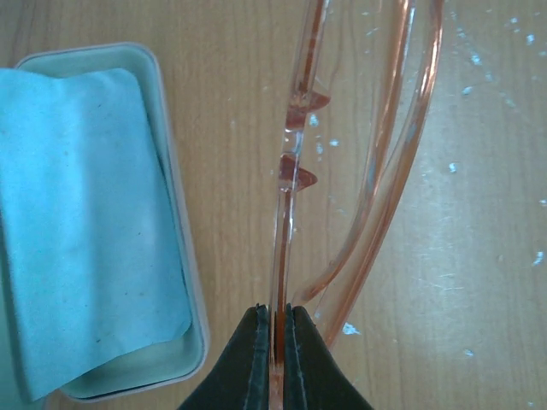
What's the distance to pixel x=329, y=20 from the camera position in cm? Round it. Approx. 19 cm.
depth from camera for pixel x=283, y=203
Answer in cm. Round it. Approx. 18 cm.
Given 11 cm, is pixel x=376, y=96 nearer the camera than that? No.
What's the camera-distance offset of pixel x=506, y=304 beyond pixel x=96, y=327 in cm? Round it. Approx. 4 cm.
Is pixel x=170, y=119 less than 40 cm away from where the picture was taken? Yes.
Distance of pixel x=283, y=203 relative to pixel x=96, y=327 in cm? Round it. Approx. 11 cm.
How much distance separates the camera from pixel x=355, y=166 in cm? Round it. Approx. 19 cm.
